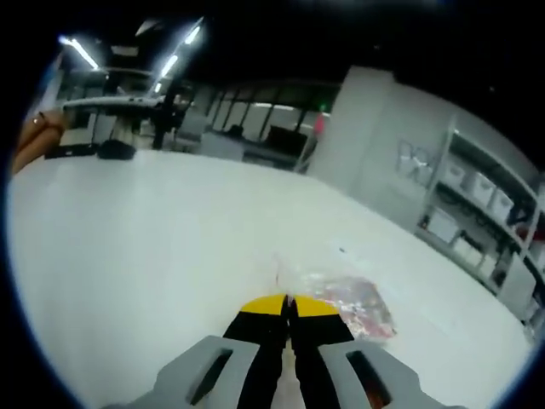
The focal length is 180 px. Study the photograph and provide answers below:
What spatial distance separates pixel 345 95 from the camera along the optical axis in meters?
2.21

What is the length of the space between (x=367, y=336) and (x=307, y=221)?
0.776ft

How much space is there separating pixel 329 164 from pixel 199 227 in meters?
2.48

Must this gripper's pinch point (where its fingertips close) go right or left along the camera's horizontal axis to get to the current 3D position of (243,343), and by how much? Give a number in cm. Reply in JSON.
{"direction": "left", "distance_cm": 2.6}

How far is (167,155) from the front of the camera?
397 millimetres

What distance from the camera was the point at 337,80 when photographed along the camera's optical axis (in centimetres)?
257.7

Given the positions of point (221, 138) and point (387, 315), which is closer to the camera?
point (387, 315)

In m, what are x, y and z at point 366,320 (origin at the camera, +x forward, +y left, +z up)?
(0.119, -0.069, -0.091)

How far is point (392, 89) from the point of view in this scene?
1.88 m

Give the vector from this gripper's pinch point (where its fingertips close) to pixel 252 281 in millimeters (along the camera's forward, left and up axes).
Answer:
(19, 38, -5)

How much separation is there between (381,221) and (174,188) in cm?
66.2

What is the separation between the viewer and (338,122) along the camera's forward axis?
231.6 centimetres

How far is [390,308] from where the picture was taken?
0.17 metres

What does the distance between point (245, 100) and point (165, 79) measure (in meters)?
2.19

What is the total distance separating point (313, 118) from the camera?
308.3 cm

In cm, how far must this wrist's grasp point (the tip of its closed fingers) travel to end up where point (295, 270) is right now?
5.4

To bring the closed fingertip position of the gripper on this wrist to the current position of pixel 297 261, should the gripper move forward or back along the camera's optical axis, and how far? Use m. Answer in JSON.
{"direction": "forward", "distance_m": 0.074}

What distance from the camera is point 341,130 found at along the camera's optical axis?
90.78 inches

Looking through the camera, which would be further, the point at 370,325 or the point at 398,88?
the point at 398,88

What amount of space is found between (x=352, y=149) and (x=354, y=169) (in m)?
0.28

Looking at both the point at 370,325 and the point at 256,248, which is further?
the point at 256,248

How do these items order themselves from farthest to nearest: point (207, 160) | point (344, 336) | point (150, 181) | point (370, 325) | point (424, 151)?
point (424, 151) > point (207, 160) > point (150, 181) > point (370, 325) > point (344, 336)

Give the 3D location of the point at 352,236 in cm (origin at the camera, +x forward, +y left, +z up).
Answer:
(35.2, -14.3, -5.1)

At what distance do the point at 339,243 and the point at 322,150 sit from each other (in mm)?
2447

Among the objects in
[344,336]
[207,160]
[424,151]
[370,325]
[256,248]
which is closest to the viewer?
[344,336]

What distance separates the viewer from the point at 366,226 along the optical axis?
469 mm

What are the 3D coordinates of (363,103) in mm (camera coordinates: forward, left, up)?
(2075, -1144, 1559)
